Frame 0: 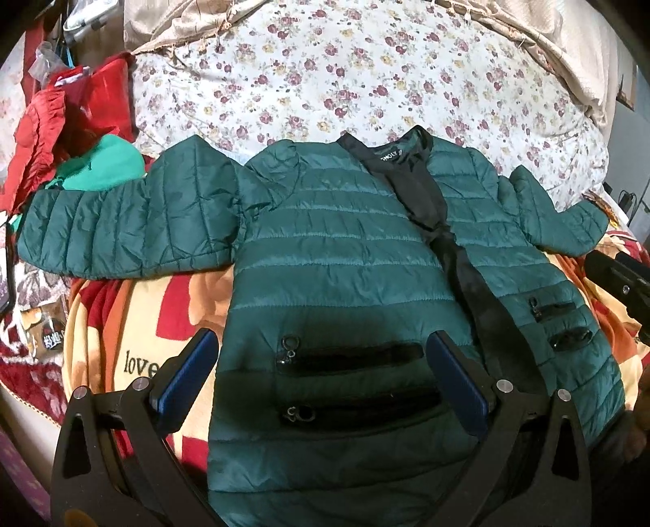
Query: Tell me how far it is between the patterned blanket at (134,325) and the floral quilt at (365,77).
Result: 569 mm.
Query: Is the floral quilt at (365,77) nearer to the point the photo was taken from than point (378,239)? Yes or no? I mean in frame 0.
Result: No.
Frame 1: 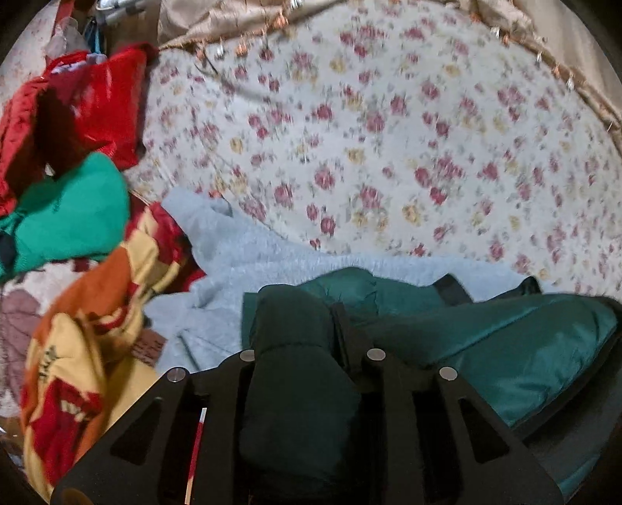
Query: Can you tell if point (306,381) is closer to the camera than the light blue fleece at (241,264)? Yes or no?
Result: Yes.
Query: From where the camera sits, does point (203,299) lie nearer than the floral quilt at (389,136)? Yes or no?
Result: Yes.
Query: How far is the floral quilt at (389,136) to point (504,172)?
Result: 185 mm.
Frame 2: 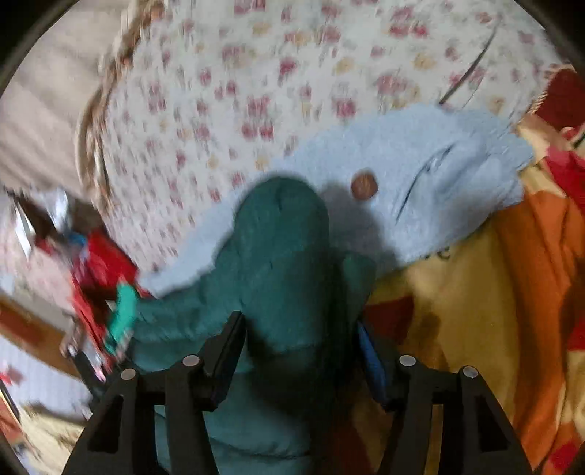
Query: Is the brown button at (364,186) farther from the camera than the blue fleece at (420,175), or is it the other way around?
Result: The brown button.
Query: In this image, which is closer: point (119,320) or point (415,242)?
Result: Point (415,242).
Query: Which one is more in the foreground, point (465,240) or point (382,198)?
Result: Point (465,240).
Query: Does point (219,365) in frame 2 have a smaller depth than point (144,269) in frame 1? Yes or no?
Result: Yes.
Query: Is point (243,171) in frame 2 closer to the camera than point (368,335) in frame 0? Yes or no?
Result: No.
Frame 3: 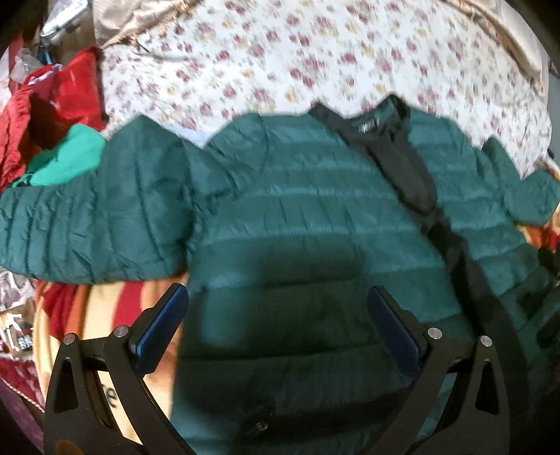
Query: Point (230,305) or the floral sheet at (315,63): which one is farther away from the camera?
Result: The floral sheet at (315,63).
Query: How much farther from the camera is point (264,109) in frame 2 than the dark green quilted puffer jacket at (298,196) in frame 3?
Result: 59 mm.
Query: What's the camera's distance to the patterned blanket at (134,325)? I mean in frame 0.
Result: 213 mm.
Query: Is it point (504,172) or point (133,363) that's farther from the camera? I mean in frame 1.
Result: Point (504,172).
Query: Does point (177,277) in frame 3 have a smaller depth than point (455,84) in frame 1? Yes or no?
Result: Yes.
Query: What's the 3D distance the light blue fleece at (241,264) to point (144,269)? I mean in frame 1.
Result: 111 mm.
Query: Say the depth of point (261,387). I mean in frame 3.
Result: 94 mm.
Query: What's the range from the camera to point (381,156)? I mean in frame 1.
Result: 291 mm.
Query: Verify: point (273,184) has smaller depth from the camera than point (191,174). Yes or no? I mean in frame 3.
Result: No.
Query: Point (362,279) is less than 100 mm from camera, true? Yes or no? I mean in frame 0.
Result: No.
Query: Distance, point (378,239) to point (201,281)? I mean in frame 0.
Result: 209 mm.
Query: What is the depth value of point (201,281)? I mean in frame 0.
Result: 261 mm.
